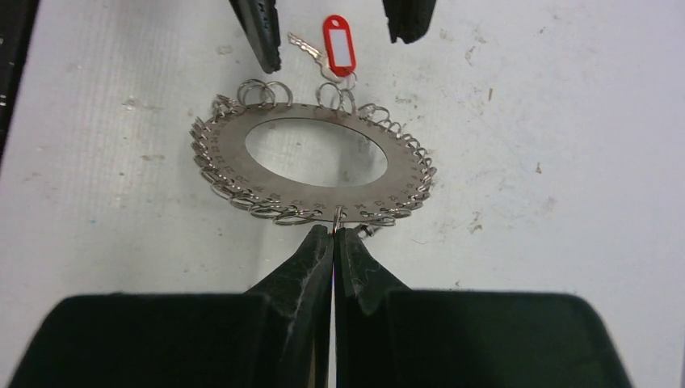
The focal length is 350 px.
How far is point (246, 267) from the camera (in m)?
0.25
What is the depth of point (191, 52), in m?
0.24
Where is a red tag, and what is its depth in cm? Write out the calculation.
Location: (336, 27)
Endpoints: (325, 48), (351, 43)
Apparent span = √((351 - 325)² + (48 - 43)²) = 26 px
Physical span ≈ 2.1 cm
Distance from the camera = focal length × physical span / apparent span = 350 × 2.1 / 26 = 28.3 cm
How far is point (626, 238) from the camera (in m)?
0.40
